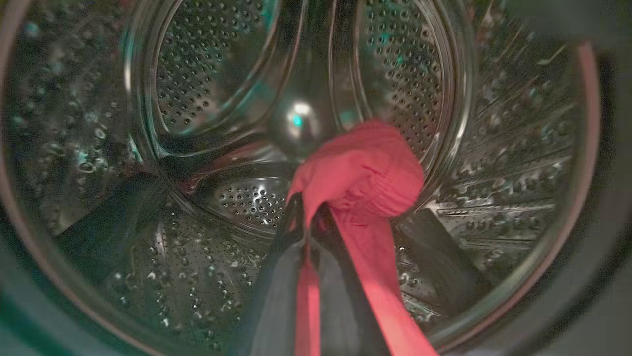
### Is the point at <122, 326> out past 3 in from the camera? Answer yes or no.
Yes

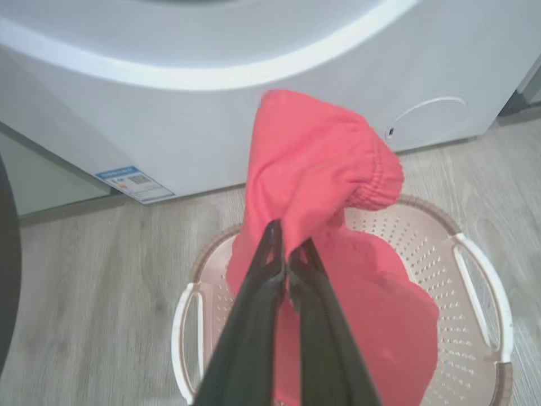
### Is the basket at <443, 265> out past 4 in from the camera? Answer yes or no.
Yes

